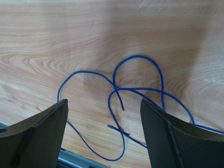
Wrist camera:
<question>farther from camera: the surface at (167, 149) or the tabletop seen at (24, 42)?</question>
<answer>the tabletop seen at (24, 42)</answer>
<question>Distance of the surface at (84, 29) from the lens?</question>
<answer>13.6 cm</answer>
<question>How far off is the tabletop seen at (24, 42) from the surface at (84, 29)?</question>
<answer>8.5 cm</answer>
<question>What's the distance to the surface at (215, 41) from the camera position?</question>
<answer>10.5 cm</answer>
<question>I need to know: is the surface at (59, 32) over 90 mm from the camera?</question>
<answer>yes</answer>
